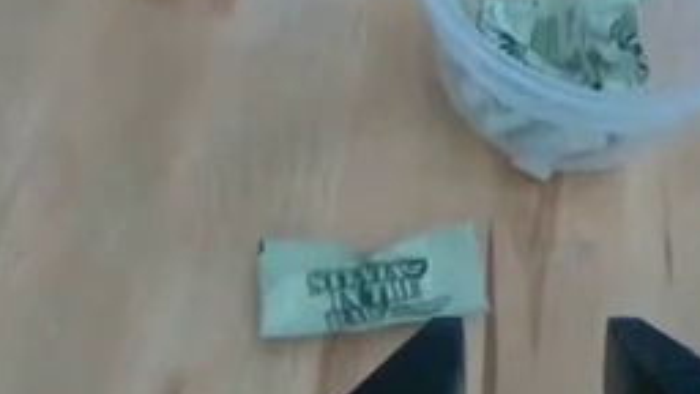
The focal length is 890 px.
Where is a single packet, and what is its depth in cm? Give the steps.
Pixel: (375, 283)
Opposite edges: (257, 291), (484, 274)
Apparent span = sqrt((484 - 257)^2 + (291 - 274)^2) = 228 px
Physical span ≈ 6.2 cm
Distance = focal length * physical span / apparent span = 890 * 6.2 / 228 = 24.2 cm
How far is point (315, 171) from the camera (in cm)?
26.2
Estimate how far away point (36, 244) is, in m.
0.233
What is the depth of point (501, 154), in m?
0.278
